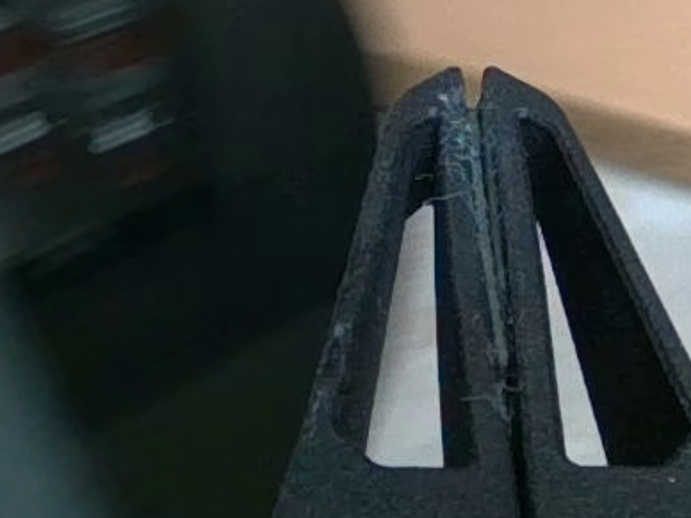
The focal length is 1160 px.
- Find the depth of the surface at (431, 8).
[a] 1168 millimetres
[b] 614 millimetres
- [a]
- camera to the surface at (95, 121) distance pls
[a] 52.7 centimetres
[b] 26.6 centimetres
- [a]
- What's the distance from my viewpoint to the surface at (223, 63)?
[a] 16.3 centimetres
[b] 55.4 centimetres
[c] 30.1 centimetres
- [b]
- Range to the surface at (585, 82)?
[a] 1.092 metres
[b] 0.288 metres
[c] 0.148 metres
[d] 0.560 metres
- [a]
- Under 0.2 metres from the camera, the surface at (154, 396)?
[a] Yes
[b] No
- [b]
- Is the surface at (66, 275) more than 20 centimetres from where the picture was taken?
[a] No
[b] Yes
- [b]
